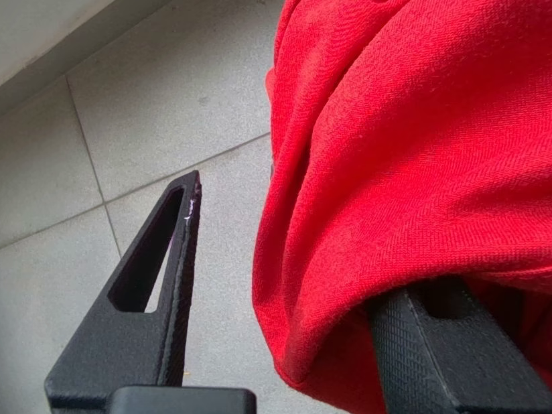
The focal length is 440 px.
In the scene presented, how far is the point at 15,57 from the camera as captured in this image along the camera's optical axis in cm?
58.5

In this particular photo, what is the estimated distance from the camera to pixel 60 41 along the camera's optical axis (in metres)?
0.591

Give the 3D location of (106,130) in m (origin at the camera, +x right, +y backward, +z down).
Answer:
(-0.282, -0.699, -0.128)

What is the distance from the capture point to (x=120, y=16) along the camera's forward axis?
585 mm

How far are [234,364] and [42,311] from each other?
0.420 m

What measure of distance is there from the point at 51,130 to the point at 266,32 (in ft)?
1.436

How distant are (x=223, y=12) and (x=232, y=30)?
0.095ft

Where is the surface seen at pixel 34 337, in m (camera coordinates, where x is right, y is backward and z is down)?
(-0.491, -0.838, 0.266)

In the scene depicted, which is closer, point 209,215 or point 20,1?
point 20,1

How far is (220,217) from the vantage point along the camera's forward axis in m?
0.643

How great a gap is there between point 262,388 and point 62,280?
16.61 inches

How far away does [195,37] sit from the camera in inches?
24.13

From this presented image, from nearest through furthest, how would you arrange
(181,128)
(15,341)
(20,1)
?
(20,1)
(181,128)
(15,341)

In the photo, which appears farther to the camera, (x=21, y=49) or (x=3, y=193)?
(x=3, y=193)

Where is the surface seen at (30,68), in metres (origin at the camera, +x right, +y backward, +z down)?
(-0.379, -0.633, -0.214)

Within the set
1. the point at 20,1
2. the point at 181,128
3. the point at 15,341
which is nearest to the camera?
the point at 20,1

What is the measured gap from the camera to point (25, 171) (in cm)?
78.1

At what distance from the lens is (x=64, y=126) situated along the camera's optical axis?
2.399 feet

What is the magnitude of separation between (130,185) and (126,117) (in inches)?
4.37

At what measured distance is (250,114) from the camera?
60.3 centimetres

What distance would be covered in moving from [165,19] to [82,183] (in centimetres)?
31.4

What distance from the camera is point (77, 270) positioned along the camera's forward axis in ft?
2.515

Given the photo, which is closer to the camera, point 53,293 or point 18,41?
point 18,41
